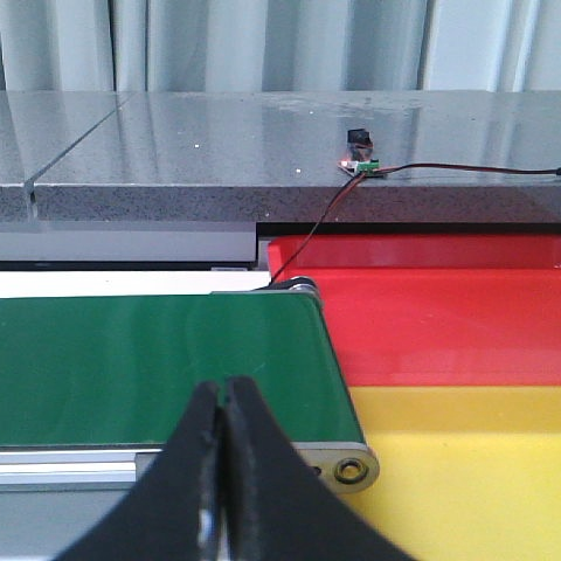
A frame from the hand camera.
### Were the belt at 85,364 moved across to the gripper's other side, would it appear left of the gripper in the image?
no

### Scanning the gripper right-to-left across the camera view, does it line up with the belt at 85,364 before or after crossing where it is now?
after

